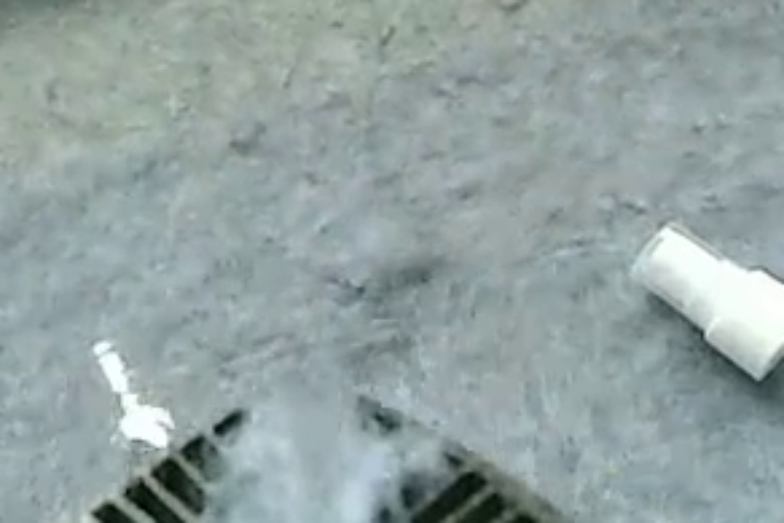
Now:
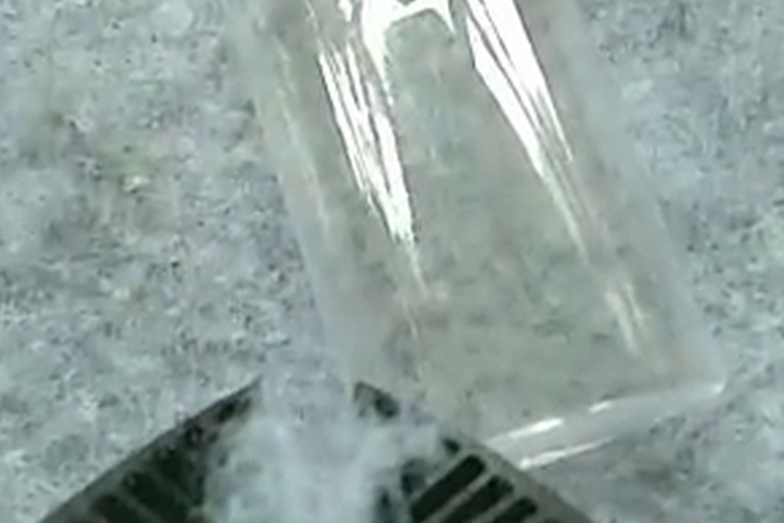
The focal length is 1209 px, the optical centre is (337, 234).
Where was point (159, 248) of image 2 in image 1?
out of view
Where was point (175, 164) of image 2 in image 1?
out of view
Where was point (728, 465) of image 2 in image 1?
out of view
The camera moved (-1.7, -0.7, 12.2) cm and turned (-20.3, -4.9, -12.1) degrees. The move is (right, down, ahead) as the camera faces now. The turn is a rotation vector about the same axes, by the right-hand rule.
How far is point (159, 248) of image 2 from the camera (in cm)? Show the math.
Match in image 1: out of view, so can't triangulate
Estimated depth: about 17.1 cm
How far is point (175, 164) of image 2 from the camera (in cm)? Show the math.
Match in image 1: out of view, so can't triangulate
Estimated depth: about 17.4 cm
